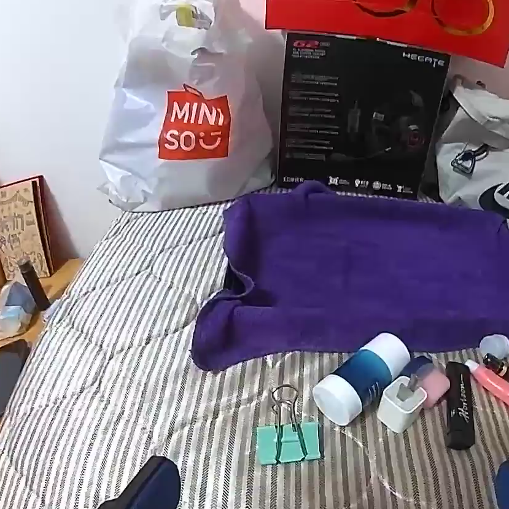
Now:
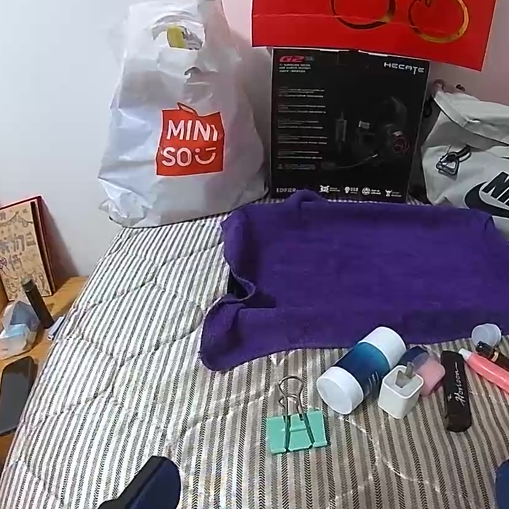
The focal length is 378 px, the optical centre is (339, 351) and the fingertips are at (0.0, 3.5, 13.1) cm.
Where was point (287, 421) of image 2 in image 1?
[279, 431]
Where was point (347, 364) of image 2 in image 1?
[346, 373]
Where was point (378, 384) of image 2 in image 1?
[378, 394]
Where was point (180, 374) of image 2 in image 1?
[170, 372]
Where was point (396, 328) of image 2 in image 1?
[401, 334]
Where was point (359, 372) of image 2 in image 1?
[359, 382]
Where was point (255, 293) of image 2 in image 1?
[254, 290]
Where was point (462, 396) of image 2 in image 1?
[466, 412]
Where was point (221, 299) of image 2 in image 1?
[217, 294]
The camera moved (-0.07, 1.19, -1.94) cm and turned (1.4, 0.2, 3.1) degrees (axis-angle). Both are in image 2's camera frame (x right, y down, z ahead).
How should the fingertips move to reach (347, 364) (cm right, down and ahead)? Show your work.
Same point in image 1: (346, 373)
Lens distortion: small
Corrected for the turn = (346, 373) rotated by (-1.4, -0.2, -3.1) degrees = (346, 382)
Disparity in y = 382 - 364 = 18 px
Pixels from centre = 382 - 351 = 31 px
Depth = (focal length * move down - pixels from centre * move ahead) / disparity = (378 * 1.19 - 31 * (-1.94)) / 18 = (449.82 - (-60.14)) / 18 = 509.96 / 18 = 28.3 cm
Right of the camera = (x - centre x) * depth / focal length = (347 - 339) * 28.3 / 378 = 0.6 cm
Down from the camera = (y - centre y) * depth / focal length = (364 - 351) * 28.3 / 378 = 1.0 cm
Offset = (right, down, depth) - fingertips = (0.6, 1.0, 28.3) - (0.0, 3.5, 13.1) = (0.6, -2.5, 15.2) cm
Would the fingertips close on that exact spot? no
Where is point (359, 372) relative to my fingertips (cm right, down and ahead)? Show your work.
Same point in image 1: (359, 382)
Lens distortion: small
Corrected for the turn = (359, 382) rotated by (-1.4, -0.2, -3.1) degrees = (360, 390)
Disparity in y = 390 - 372 = 18 px
Pixels from centre = 390 - 351 = 39 px
Depth = (focal length * move down - pixels from centre * move ahead) / disparity = (378 * 1.19 - 39 * (-1.94)) / 18 = (449.82 - (-75.66)) / 18 = 525.48 / 18 = 29.2 cm
Right of the camera = (x - centre x) * depth / focal length = (359 - 339) * 29.2 / 378 = 1.5 cm
Down from the camera = (y - centre y) * depth / focal length = (372 - 351) * 29.2 / 378 = 1.6 cm
Offset = (right, down, depth) - fingertips = (1.5, 1.6, 29.2) - (0.0, 3.5, 13.1) = (1.5, -1.9, 16.1) cm
Would the fingertips close on that exact spot? no
